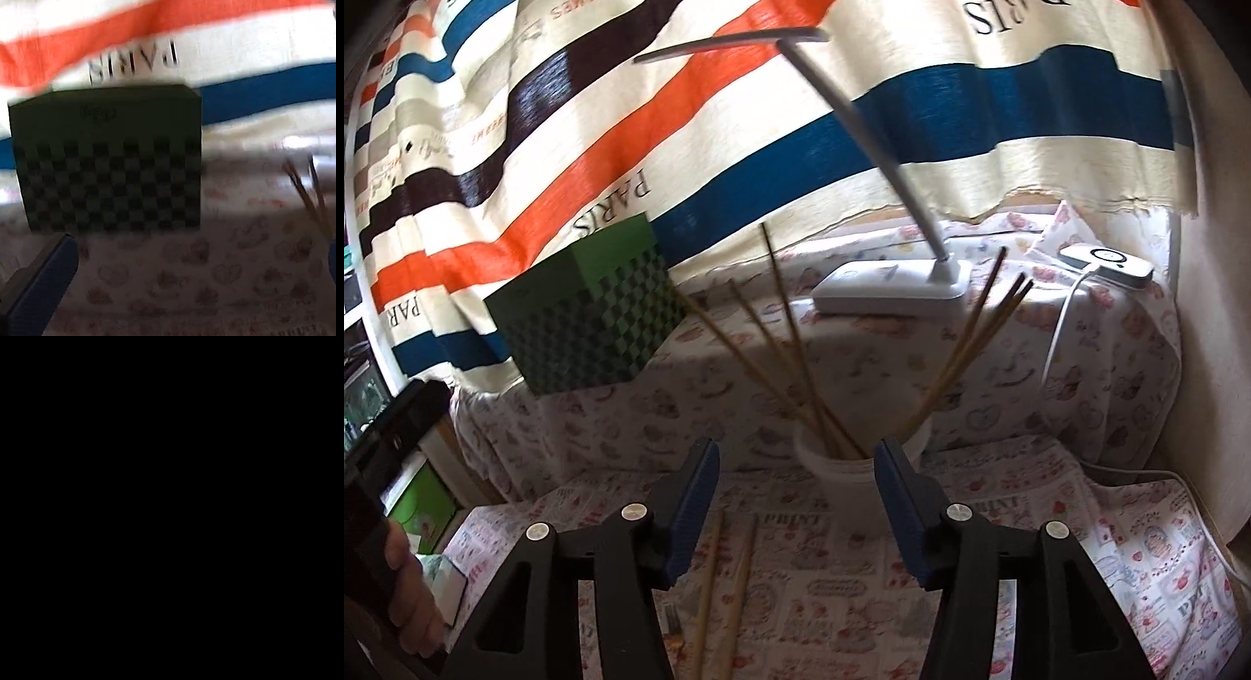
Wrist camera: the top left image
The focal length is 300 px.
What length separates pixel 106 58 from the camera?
370 millimetres

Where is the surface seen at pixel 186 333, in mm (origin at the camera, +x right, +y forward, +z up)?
(17, 321, -200)

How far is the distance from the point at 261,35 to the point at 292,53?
50mm

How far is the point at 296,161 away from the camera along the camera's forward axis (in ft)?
1.362

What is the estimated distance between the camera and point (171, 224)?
28.3 cm

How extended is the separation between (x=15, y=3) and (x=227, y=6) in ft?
0.891

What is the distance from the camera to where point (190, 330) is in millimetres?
324

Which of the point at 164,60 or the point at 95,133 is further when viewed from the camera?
the point at 164,60

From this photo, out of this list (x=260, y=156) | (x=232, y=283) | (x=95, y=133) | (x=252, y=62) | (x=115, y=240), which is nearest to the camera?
(x=95, y=133)

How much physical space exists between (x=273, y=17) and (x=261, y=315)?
39.4cm

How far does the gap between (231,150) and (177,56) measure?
15.0 centimetres

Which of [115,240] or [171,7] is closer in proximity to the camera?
[115,240]

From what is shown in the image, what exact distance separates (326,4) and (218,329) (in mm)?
445

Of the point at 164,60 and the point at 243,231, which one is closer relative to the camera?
the point at 243,231

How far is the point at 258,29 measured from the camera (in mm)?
354

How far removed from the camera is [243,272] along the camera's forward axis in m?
0.337

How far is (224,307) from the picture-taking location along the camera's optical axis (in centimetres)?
35.5

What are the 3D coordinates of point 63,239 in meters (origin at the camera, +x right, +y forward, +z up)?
(-0.039, 0.105, -0.027)

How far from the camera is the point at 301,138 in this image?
41.9 cm

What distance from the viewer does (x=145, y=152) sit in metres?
0.255

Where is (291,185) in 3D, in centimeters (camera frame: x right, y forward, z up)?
(16.2, 37.0, -2.4)

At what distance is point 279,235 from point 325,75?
23.4cm

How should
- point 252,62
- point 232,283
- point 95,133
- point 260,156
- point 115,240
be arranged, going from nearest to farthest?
1. point 95,133
2. point 115,240
3. point 232,283
4. point 252,62
5. point 260,156
